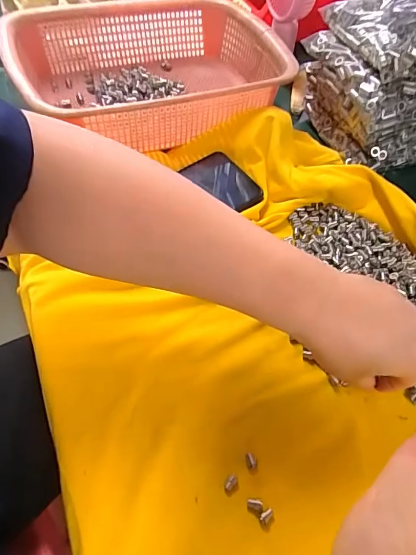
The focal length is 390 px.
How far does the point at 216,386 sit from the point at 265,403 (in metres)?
0.04

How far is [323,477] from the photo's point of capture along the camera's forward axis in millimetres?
259

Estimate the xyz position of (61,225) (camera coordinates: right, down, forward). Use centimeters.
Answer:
(-7.8, -2.7, 22.4)

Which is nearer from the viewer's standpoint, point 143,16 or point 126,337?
point 126,337

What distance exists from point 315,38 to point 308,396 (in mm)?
400

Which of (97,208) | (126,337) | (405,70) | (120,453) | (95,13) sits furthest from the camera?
(95,13)

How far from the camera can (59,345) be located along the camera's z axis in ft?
1.03

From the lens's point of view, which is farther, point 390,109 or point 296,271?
point 390,109

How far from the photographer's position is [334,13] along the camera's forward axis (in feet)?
1.45

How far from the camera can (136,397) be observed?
0.29 meters

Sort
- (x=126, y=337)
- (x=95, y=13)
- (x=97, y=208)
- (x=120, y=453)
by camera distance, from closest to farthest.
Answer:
(x=97, y=208) < (x=120, y=453) < (x=126, y=337) < (x=95, y=13)

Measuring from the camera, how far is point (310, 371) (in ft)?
1.01

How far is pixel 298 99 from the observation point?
21.33 inches

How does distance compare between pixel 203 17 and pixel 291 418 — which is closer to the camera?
pixel 291 418

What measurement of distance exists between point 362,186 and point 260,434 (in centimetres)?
27.9

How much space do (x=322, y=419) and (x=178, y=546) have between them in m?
0.13

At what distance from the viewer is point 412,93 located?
386 millimetres

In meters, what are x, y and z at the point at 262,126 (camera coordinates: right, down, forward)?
(0.060, -0.157, 0.420)

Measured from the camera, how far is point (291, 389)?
297 mm

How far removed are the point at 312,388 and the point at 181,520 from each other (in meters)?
0.13

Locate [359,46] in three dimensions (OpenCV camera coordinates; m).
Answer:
(0.157, -0.235, 0.404)

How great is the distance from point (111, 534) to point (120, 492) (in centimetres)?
2.4

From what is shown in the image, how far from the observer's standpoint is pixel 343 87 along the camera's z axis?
42.2cm
